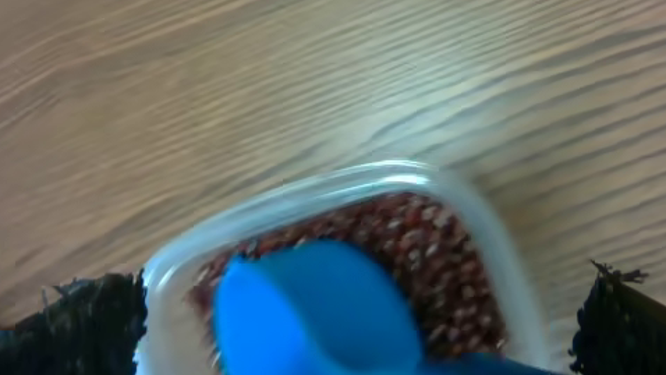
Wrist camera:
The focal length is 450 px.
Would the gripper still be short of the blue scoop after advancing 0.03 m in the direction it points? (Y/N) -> Y
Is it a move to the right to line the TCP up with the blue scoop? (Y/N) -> N
